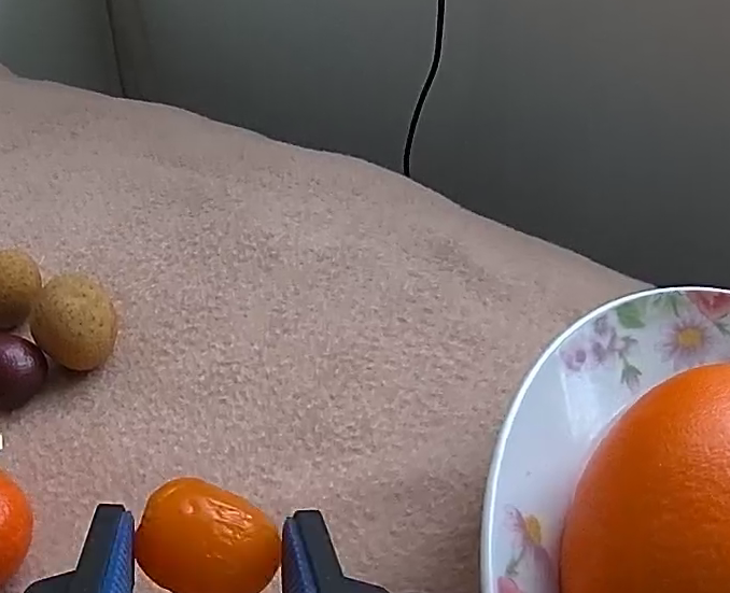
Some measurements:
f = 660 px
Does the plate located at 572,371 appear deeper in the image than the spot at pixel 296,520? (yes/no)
Yes
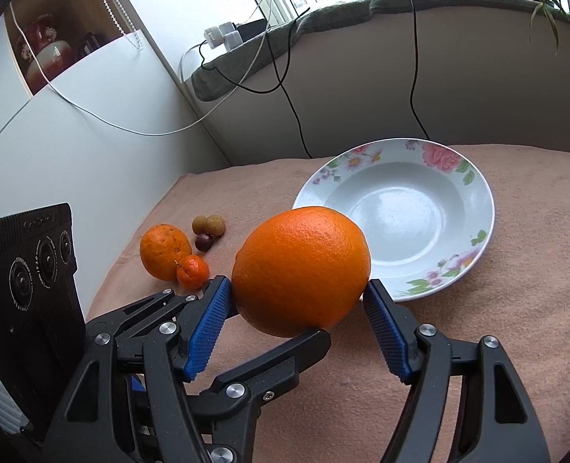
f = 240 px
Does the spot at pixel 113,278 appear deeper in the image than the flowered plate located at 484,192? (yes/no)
Yes
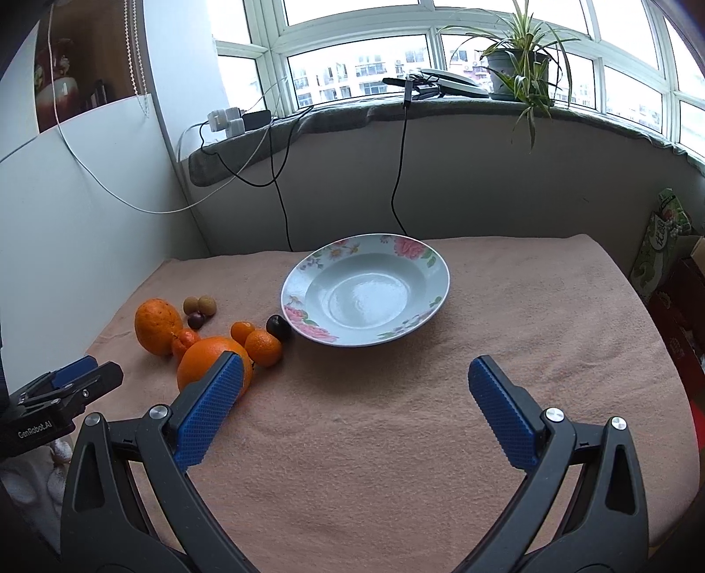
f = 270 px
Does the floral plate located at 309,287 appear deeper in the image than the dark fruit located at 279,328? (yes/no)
Yes
